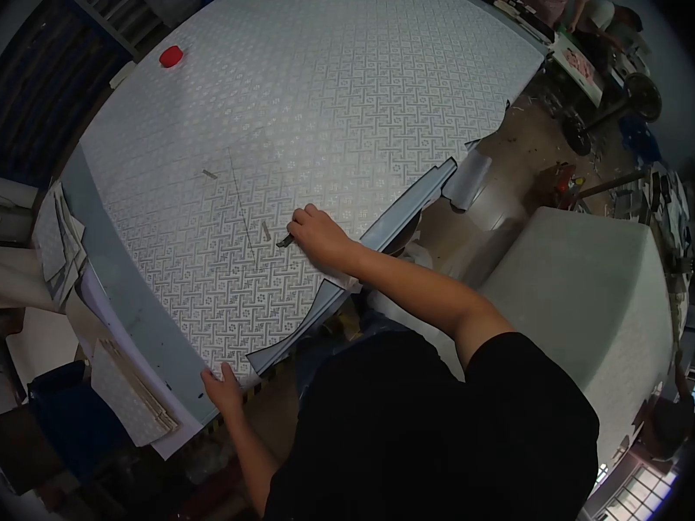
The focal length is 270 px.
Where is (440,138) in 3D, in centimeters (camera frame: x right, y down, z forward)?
(22.5, -28.8, 56.3)

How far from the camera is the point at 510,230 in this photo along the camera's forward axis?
1397 mm

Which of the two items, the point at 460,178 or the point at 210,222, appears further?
the point at 460,178

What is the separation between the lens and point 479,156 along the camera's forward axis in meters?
1.455

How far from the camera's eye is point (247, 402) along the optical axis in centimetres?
146.5

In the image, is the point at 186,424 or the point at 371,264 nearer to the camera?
the point at 371,264

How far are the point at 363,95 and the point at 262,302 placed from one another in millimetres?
550

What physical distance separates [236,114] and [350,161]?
33.2 cm

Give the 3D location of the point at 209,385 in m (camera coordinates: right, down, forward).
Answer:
(-0.300, 0.280, 0.486)

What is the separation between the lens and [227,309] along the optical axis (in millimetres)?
558

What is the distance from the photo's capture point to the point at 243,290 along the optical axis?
1.830ft

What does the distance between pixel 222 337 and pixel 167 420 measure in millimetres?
347

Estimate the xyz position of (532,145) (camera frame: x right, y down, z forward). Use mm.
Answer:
(1343, -803, 1438)

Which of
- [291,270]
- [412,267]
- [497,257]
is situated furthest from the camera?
[497,257]

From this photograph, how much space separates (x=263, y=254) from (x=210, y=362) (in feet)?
0.971

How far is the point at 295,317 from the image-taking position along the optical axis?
21.83 inches

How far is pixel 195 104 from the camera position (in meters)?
0.579

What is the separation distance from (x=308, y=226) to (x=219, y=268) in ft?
0.806

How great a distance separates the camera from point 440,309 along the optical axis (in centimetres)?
40.0

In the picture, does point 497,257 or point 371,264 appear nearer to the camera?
point 371,264

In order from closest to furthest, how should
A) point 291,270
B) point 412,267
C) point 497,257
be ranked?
point 412,267, point 291,270, point 497,257

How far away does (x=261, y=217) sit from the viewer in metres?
0.564

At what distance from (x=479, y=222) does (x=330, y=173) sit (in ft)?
3.963
